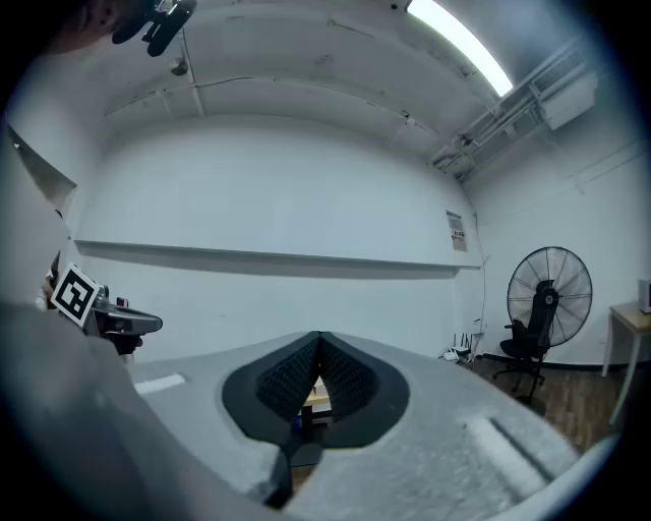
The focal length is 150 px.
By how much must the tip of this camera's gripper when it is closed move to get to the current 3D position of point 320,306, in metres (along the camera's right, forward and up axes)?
(-0.019, 1.138, -0.352)

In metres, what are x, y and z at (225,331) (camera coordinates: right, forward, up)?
(-0.783, 1.031, -0.580)

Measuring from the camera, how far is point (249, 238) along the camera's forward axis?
3.458ft

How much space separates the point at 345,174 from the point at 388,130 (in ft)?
3.135

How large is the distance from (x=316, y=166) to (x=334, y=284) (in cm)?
109.0

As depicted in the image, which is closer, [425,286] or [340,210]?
[340,210]

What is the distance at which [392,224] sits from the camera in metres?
1.379

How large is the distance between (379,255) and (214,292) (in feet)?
4.627

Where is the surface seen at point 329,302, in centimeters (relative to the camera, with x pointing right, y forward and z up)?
(4.2, 126.6, -37.6)

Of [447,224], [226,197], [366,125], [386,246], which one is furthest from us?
[447,224]

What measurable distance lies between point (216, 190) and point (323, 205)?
91.1 cm

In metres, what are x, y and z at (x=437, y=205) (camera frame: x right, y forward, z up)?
(1.453, 1.644, 0.679)

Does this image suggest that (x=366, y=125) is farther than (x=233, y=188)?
Yes

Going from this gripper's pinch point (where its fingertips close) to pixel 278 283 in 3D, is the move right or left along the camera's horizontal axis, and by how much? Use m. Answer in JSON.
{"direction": "left", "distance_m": 0.362}

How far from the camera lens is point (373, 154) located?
1.528 m

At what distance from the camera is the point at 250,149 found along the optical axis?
118.7cm

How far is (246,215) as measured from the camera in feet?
3.539

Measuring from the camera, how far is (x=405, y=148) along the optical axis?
1689mm

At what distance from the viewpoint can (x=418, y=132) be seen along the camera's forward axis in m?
1.419

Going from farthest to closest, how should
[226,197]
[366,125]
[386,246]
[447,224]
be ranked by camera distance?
[447,224], [366,125], [386,246], [226,197]

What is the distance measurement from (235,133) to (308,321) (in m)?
1.943

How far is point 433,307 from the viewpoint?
152.0 cm

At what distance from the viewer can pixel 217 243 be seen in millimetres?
990

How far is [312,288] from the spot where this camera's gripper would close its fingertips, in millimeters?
1170

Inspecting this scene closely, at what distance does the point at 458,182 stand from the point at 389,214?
76.17 inches

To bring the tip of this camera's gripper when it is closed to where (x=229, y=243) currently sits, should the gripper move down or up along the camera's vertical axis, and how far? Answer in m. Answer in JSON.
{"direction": "up", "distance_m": 0.158}

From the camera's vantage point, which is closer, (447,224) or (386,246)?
(386,246)
